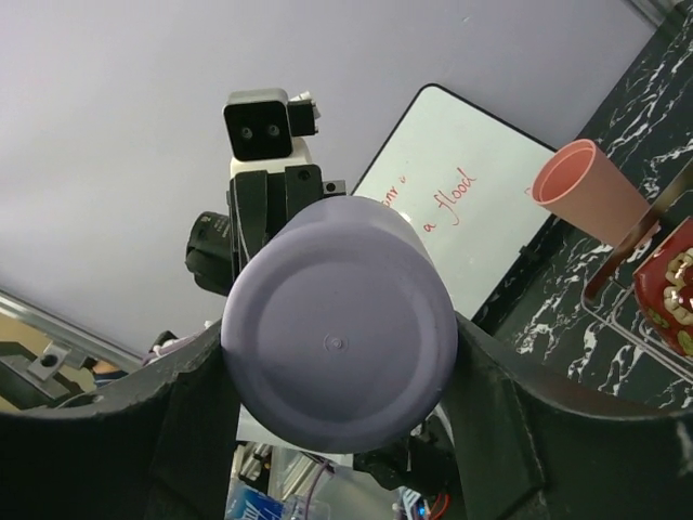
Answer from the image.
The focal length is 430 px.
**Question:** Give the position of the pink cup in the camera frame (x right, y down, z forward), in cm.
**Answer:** (24.3, -8.2, 44.5)

